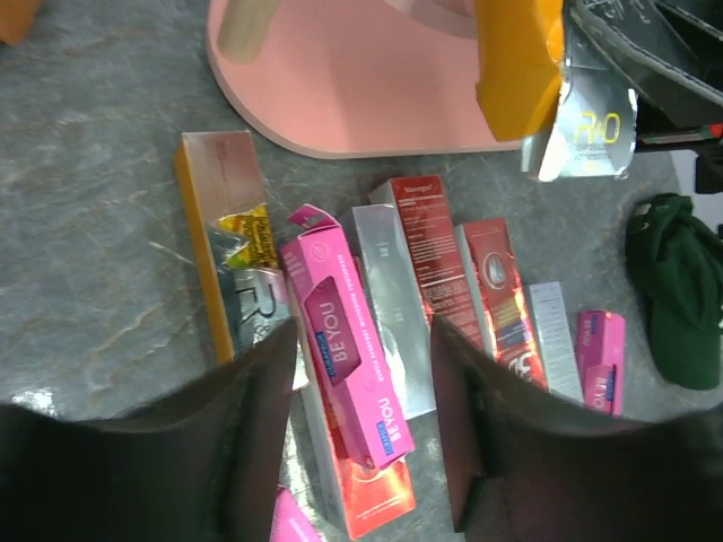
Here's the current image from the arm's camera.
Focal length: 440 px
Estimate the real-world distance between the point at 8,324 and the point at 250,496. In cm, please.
26.5
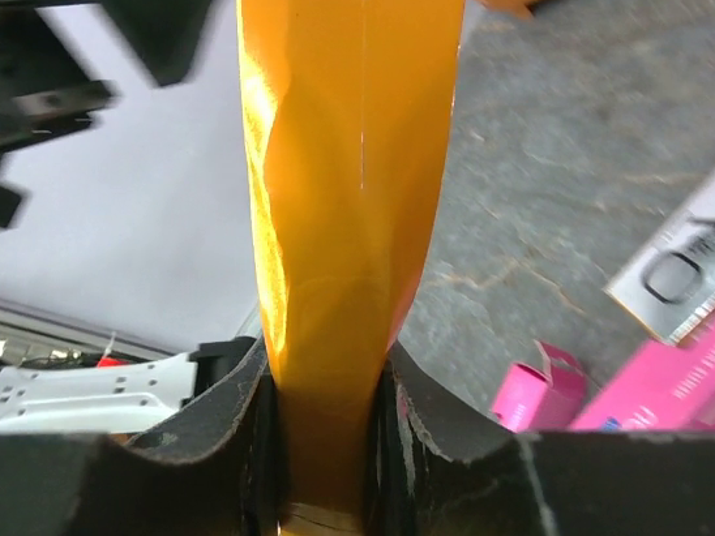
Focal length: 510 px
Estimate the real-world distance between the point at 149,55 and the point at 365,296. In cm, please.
17.5
